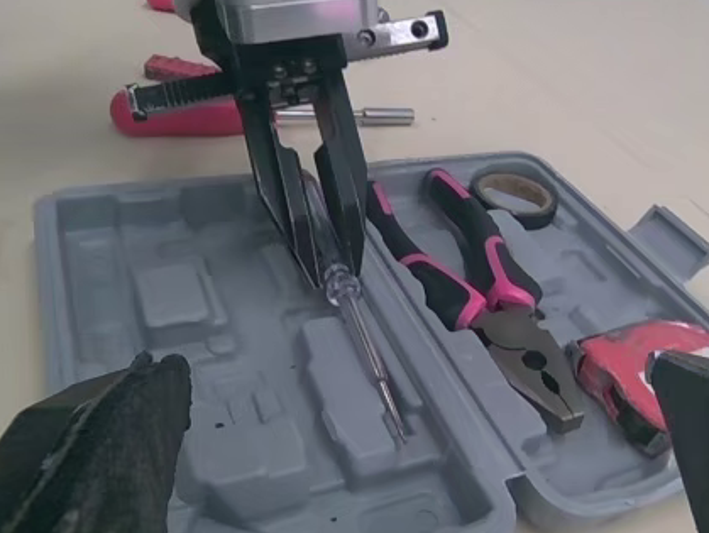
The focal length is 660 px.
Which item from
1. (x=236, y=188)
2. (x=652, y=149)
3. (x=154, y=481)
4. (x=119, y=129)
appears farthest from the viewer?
(x=652, y=149)

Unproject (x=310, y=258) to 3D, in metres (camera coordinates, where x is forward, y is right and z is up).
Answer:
(0.249, -0.016, 0.003)

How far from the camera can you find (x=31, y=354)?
23.6 centimetres

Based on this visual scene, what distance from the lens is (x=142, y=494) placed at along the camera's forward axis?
7.8cm

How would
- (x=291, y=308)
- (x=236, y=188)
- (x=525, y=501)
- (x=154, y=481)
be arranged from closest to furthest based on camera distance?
(x=154, y=481) → (x=525, y=501) → (x=291, y=308) → (x=236, y=188)

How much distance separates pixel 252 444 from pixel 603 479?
114 millimetres

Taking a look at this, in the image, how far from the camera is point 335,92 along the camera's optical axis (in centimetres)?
24.8

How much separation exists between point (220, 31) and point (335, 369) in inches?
4.69

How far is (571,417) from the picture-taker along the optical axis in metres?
0.220

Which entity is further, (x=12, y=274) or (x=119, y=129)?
(x=119, y=129)

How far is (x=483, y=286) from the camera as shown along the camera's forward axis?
273 mm

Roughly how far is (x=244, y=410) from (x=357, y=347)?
47 millimetres

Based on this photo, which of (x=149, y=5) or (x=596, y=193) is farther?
(x=149, y=5)

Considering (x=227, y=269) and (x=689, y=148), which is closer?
(x=227, y=269)

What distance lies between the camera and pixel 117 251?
0.272 metres

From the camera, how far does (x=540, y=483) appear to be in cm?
19.6

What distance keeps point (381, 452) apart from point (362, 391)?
24 millimetres

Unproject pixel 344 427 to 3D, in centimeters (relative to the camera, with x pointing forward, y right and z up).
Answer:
(20.7, -0.3, -5.1)

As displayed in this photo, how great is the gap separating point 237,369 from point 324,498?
0.057m

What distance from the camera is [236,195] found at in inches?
11.69

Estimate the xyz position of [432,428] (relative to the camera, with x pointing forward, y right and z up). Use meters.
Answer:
(0.211, 0.025, -0.052)

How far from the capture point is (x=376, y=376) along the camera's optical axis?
0.742 feet

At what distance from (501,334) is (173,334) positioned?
0.393 feet
